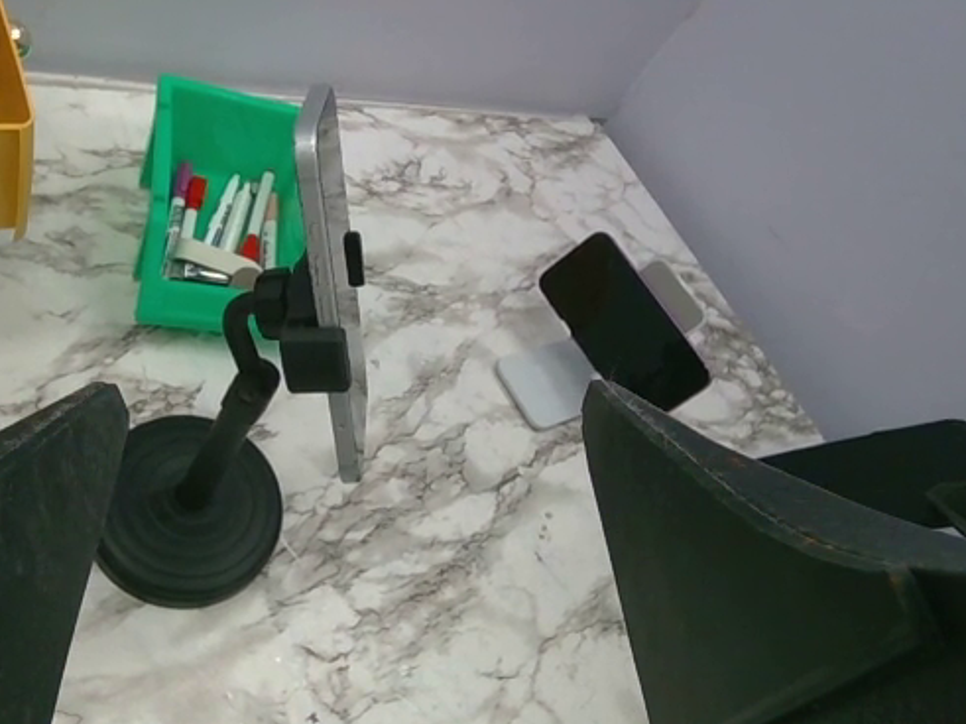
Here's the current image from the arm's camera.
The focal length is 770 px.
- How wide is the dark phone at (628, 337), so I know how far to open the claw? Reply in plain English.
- The breadth of the dark phone at (628, 337) is about 69 millimeters.
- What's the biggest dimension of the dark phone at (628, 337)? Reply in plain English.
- Taking its longest dimension, the dark phone at (628, 337) measures about 142 millimeters.
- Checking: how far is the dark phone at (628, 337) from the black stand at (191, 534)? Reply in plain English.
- The distance separating the dark phone at (628, 337) and the black stand at (191, 534) is roughly 350 millimeters.
